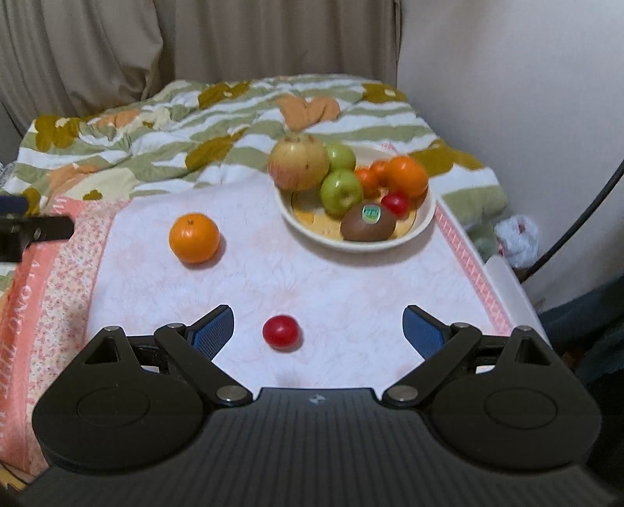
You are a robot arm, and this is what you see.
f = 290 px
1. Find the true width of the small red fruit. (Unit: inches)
approximately 1.3 inches
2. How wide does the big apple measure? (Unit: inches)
approximately 2.9 inches
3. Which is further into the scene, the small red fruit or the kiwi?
the kiwi
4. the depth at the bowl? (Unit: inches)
approximately 12.3 inches
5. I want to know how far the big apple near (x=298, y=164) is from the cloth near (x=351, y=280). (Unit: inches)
approximately 5.5 inches
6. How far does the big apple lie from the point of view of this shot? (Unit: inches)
approximately 12.4 inches
